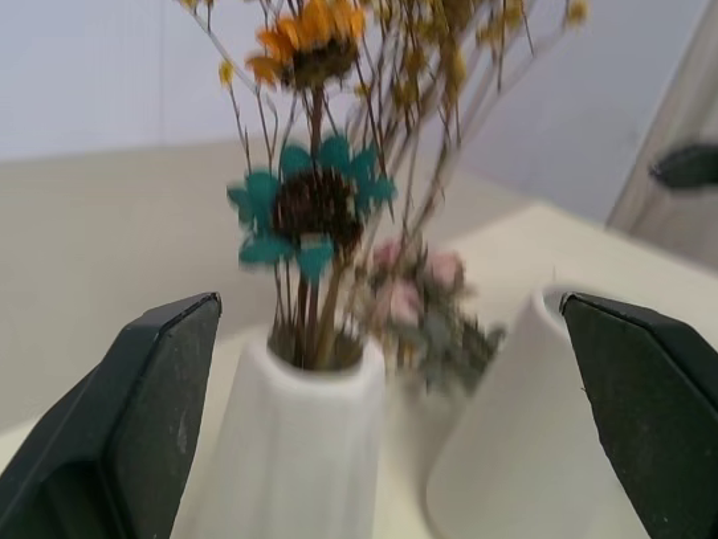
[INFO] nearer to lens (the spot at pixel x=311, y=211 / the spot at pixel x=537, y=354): the spot at pixel x=311, y=211
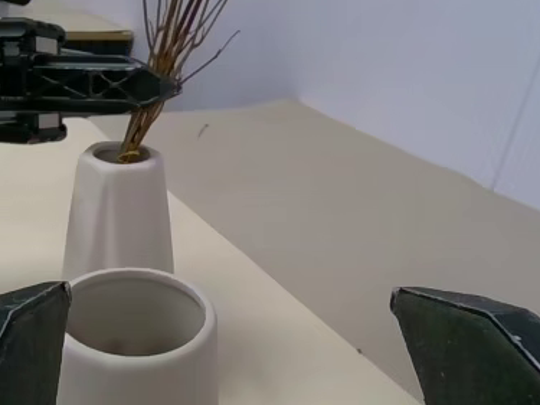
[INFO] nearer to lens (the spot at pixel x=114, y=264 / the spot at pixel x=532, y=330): the spot at pixel x=532, y=330
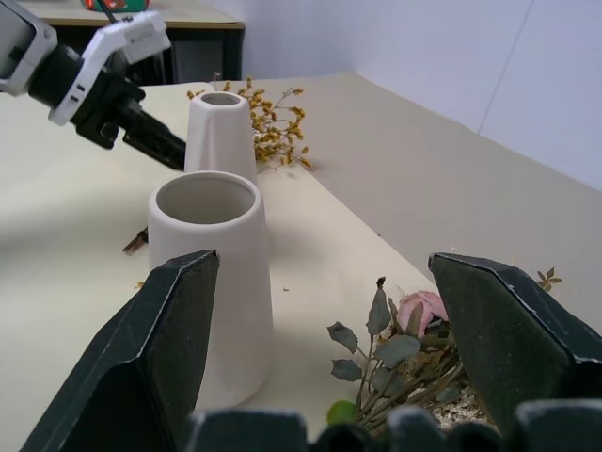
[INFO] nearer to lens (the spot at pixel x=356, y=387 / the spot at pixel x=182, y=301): the spot at pixel x=182, y=301
